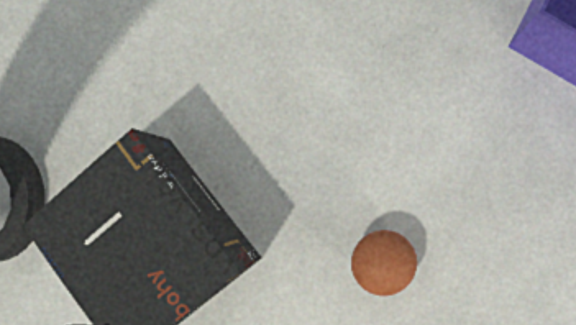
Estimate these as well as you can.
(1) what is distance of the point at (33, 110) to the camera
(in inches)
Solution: ~17.7 in
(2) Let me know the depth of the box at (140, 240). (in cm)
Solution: ~35.9 cm
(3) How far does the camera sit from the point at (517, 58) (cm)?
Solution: ~41.3 cm
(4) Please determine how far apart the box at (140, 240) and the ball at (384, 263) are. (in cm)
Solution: ~13.7 cm
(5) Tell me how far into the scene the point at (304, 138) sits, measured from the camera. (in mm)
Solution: ~427 mm
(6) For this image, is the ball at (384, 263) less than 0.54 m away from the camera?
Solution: Yep
